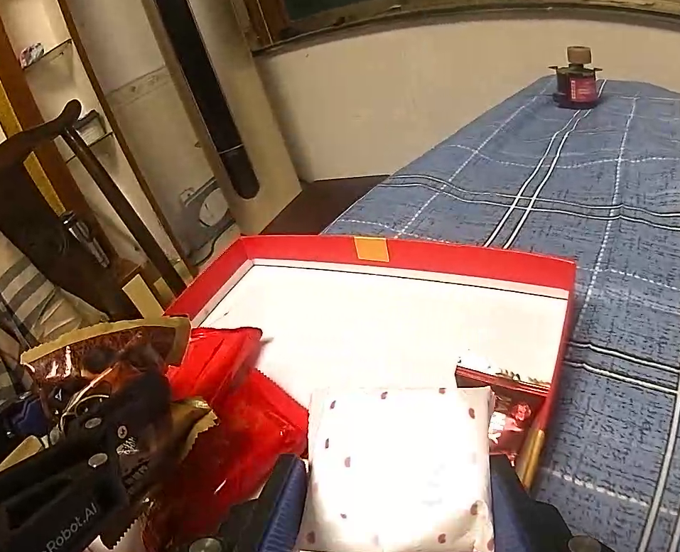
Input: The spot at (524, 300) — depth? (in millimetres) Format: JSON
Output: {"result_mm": 240}
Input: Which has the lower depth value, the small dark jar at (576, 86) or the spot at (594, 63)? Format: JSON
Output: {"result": "small dark jar at (576, 86)"}
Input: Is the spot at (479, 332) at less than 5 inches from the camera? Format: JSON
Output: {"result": false}
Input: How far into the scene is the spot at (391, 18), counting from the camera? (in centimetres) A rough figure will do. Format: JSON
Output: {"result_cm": 143}
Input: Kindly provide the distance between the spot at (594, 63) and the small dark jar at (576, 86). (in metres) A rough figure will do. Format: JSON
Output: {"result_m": 0.81}
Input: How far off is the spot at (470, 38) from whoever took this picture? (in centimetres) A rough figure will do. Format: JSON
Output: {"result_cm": 129}
